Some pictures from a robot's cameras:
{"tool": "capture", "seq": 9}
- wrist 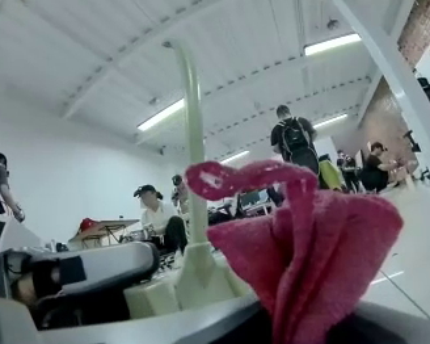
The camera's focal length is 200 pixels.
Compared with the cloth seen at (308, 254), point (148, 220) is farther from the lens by 2.24 metres.
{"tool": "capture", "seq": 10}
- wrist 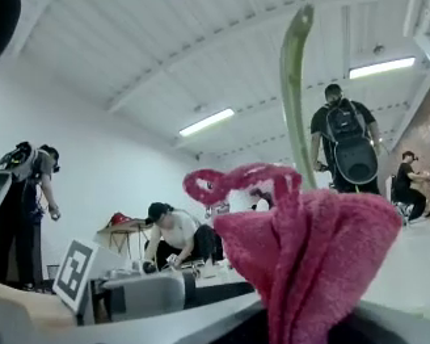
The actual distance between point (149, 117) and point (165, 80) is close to 1.05 metres.
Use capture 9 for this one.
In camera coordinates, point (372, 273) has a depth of 0.05 metres.
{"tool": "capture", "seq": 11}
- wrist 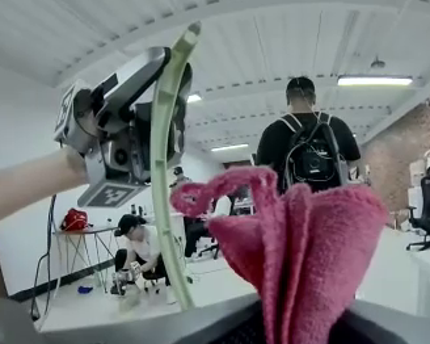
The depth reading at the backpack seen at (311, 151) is 0.91 metres.
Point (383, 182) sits 3.99 metres from the camera.
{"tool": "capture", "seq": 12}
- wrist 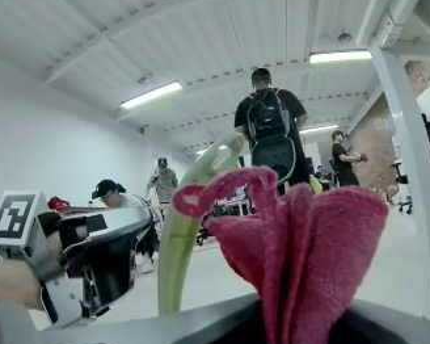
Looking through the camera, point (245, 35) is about 2.78 metres away.
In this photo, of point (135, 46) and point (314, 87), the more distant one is point (314, 87).
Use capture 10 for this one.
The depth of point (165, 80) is 3.39 metres.
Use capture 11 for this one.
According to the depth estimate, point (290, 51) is 2.50 metres from the camera.
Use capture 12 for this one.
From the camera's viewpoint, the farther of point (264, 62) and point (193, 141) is point (193, 141).
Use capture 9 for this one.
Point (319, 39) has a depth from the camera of 2.94 metres.
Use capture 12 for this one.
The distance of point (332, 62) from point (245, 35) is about 1.73 metres.
